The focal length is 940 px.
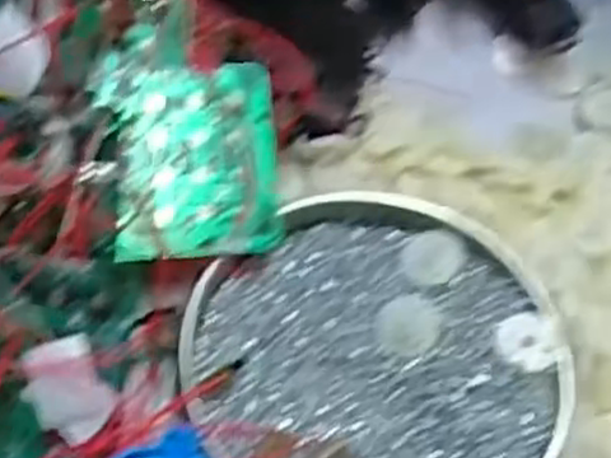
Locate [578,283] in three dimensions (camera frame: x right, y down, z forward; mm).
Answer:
(105, 21, 372)

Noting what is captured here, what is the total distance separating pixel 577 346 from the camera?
349 millimetres

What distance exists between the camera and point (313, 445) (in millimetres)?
336

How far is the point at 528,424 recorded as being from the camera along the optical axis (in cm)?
33.6

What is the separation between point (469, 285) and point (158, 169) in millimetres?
127

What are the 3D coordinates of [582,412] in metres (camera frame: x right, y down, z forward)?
(0.097, 0.065, 0.338)

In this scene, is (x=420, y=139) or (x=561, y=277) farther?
(x=420, y=139)

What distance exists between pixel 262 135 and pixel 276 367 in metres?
0.09

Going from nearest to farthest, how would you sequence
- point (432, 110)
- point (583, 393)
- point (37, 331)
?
1. point (37, 331)
2. point (583, 393)
3. point (432, 110)

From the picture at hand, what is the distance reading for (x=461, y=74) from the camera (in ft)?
1.49

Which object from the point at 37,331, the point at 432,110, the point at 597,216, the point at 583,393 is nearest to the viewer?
the point at 37,331

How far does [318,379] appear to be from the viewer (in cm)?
35.3

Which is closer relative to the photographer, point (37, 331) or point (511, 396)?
point (37, 331)

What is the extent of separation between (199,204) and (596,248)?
15.9 cm

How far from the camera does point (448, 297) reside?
1.204ft

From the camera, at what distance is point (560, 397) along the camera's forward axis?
34.0 cm

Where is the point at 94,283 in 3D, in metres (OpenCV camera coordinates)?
(-0.073, 0.019, 0.320)

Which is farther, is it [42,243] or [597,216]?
[597,216]

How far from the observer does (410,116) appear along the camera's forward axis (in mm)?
430

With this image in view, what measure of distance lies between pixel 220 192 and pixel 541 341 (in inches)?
5.15

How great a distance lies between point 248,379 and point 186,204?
0.231 ft

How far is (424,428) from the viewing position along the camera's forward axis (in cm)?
34.3

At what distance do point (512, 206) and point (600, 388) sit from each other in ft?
0.28
